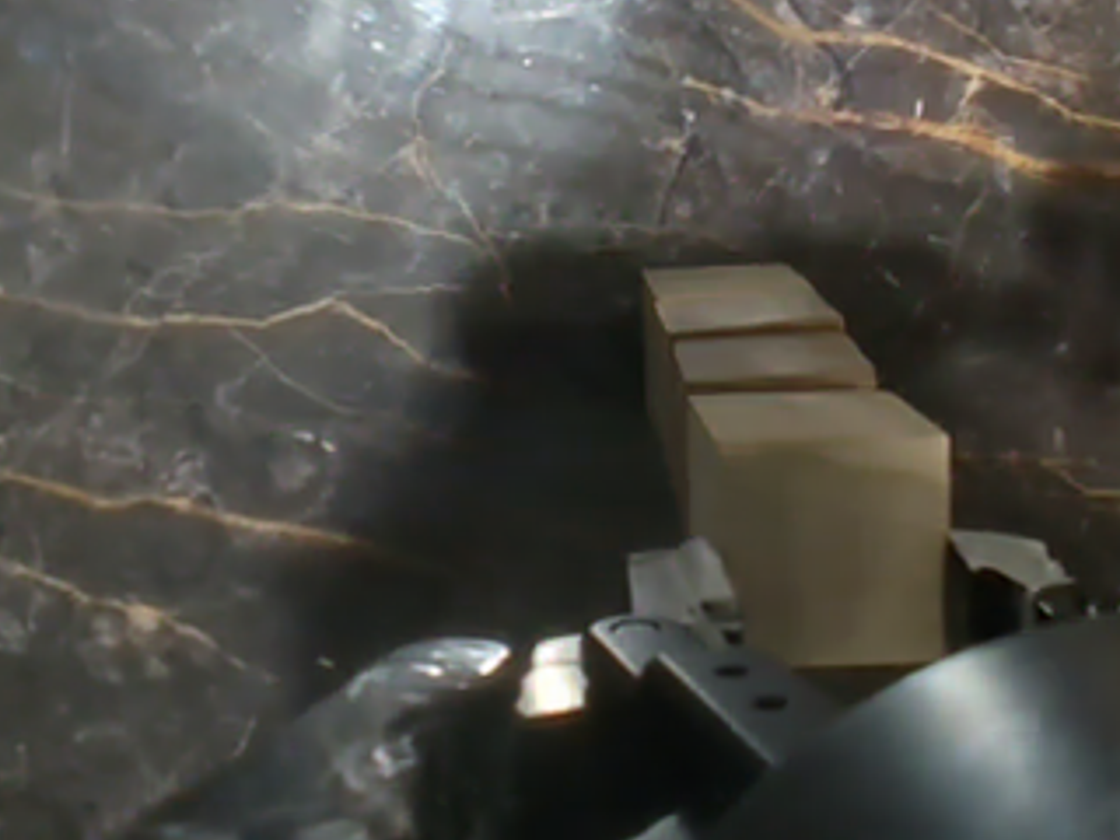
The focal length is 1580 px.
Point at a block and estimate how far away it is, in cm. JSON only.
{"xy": [810, 463], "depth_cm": 19.4}
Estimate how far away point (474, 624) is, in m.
0.33
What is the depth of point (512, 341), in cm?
32.1
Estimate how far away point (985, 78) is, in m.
0.32
